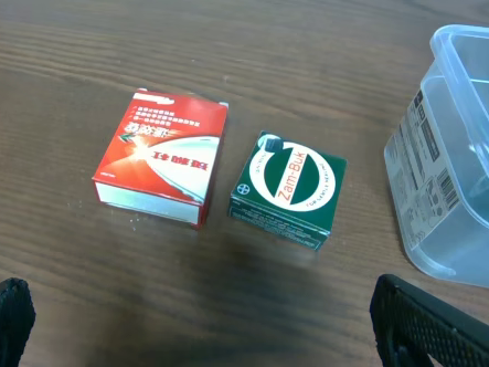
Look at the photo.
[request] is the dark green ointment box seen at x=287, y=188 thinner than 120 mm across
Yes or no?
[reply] Yes.
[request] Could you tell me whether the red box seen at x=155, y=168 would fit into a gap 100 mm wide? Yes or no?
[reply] Yes.
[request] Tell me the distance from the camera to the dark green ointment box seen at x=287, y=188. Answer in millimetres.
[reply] About 226 mm.
